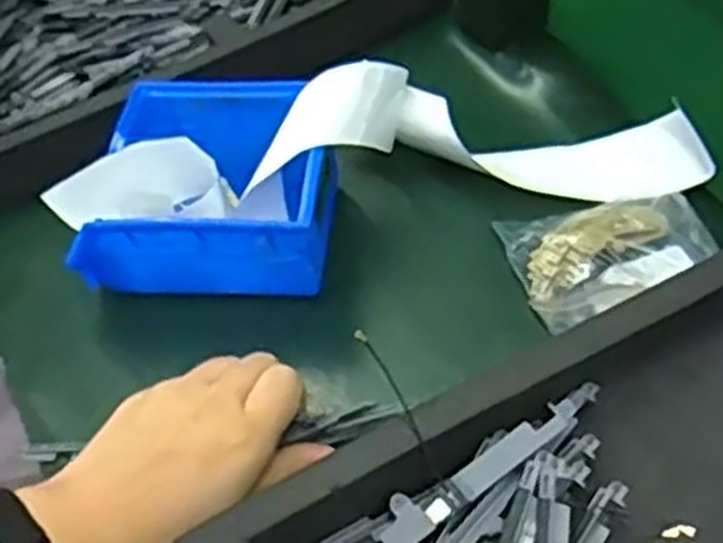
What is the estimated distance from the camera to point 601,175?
21.81 inches

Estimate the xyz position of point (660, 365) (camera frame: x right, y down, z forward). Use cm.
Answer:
(9.7, 3.0, 30.6)

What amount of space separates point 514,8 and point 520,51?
29 mm

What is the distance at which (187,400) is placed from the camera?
0.437 metres

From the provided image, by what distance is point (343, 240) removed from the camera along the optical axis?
55.7cm

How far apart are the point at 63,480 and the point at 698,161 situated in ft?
1.216

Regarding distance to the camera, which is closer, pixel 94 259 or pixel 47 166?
pixel 94 259

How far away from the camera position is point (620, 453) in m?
0.288

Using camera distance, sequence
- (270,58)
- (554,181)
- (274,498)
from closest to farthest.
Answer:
(274,498) → (554,181) → (270,58)

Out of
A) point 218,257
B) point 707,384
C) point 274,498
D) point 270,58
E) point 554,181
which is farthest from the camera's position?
point 270,58

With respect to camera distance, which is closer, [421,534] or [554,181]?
[421,534]

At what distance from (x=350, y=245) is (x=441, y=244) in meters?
0.053

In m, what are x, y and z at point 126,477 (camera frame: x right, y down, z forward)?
(-0.102, 0.089, 0.420)

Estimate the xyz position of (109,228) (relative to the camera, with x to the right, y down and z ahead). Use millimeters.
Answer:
(-129, -22, 496)

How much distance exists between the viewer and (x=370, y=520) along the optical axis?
0.284 m

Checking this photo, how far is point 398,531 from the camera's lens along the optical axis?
27.5 centimetres

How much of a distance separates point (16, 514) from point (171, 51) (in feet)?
1.131

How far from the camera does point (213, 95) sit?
21.83 inches

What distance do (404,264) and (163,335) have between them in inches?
5.62

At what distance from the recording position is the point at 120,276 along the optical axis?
0.522 m

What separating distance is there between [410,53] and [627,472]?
397 mm

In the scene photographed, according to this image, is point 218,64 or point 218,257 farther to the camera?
point 218,64

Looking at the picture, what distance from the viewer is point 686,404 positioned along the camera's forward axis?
297 mm
